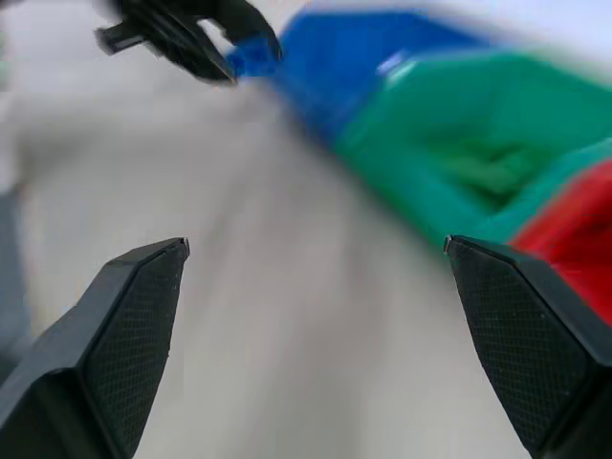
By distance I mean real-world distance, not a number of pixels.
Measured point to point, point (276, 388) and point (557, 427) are 4.6 in apart.
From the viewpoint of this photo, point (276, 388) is 6.3 in away.
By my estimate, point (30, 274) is 7.6 in from the camera.
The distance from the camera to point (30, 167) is 10.0 in.
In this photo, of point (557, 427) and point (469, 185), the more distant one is point (469, 185).
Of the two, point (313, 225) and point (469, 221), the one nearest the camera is point (469, 221).
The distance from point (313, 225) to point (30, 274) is 6.1 in.
